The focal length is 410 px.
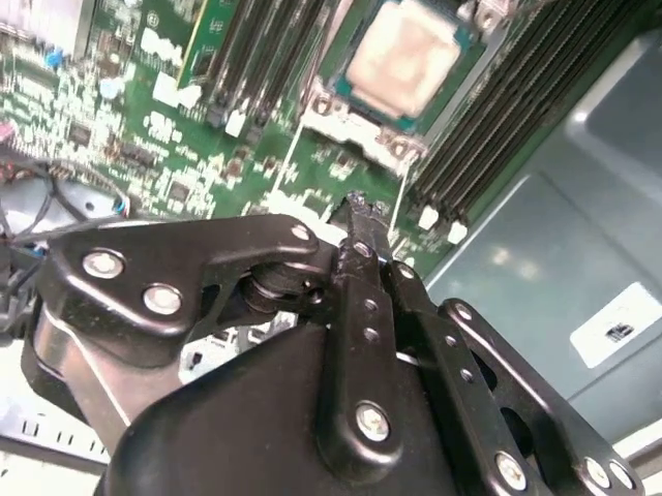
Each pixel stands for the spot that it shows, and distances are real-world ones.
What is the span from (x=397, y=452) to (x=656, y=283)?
0.426ft

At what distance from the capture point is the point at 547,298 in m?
0.178

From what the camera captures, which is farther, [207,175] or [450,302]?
[207,175]

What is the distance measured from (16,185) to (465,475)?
0.289m

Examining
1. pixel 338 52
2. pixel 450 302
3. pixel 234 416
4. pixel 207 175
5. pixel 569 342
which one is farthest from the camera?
pixel 207 175

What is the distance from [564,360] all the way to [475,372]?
3.74 inches

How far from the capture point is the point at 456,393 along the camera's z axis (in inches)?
3.02

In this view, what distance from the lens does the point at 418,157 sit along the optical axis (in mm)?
224

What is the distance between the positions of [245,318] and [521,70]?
0.182 metres

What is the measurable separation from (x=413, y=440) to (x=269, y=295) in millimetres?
53

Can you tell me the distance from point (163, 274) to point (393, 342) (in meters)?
0.046

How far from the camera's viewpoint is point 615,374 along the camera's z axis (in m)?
0.138

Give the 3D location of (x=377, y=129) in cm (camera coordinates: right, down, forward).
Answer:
(2.5, -6.0, 21.2)

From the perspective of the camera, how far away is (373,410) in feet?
0.211

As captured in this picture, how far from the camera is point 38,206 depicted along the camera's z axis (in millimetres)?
249

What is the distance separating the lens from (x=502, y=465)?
0.214ft

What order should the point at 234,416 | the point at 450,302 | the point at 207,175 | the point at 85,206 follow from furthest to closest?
the point at 85,206
the point at 207,175
the point at 450,302
the point at 234,416

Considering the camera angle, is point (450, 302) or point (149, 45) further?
point (149, 45)

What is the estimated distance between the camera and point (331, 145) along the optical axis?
0.729 ft

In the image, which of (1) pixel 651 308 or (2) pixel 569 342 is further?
(2) pixel 569 342

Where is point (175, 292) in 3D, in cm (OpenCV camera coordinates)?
(-2.7, 0.8, 7.2)

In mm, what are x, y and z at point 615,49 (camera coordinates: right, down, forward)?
(138, -95, 195)

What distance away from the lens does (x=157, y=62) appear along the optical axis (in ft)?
0.653
